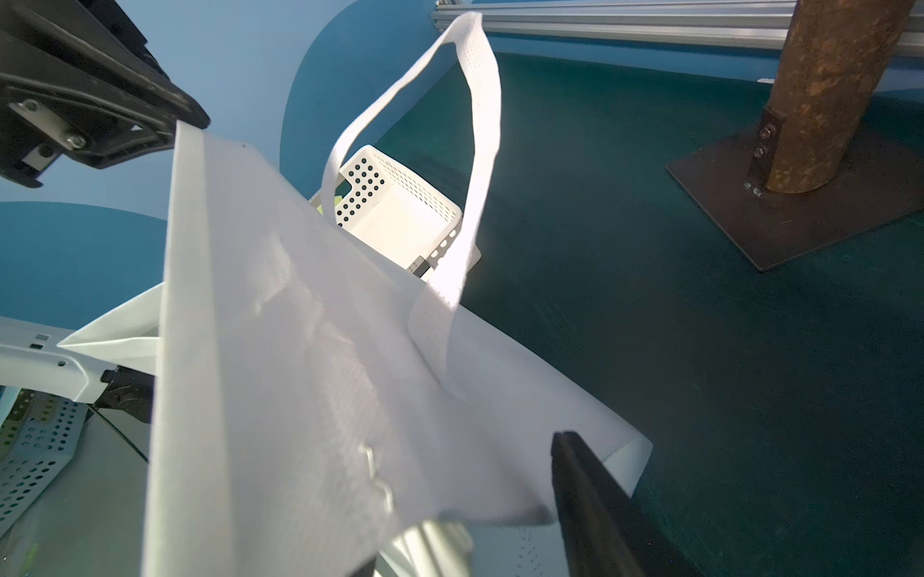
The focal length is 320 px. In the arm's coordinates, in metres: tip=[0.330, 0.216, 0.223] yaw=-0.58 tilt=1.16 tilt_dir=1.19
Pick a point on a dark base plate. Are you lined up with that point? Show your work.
Dark base plate: pixel (777, 227)
Spot straight below the gripper: (584, 508)
Error right in the picture: about 0.206 m
Error up in the picture: about 0.187 m
Picture right, in the arm's axes = (cos(yaw), sin(yaw)) = (cos(-0.58), sin(-0.58)) = (0.836, -0.548)
Picture up, in the arm's axes = (-sin(yaw), cos(yaw)) = (0.548, 0.836)
Move = error right * picture right + error up * picture up = 0.206 * (0.836, -0.548) + 0.187 * (0.548, 0.836) = (0.275, 0.043) m
New position = tip + move = (0.330, 0.216) + (0.275, 0.043) = (0.605, 0.259) m
Distance to move = sqrt(0.275^2 + 0.043^2) = 0.278 m
Lined up (within 0.02 m)? 0.278 >= 0.02, so no
